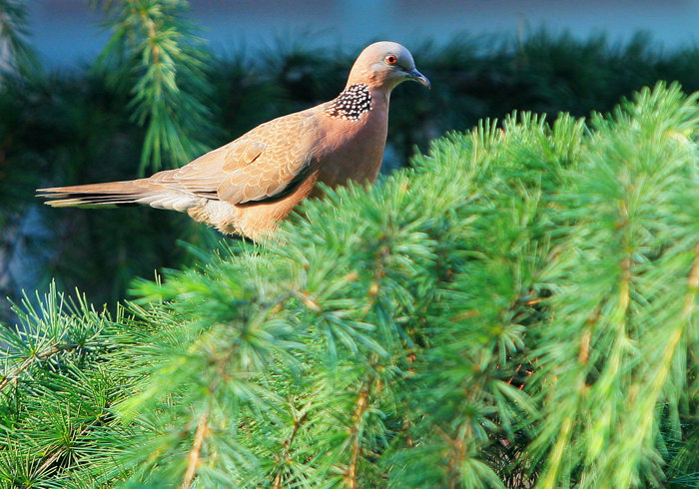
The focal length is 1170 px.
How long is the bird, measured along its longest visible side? 280 millimeters
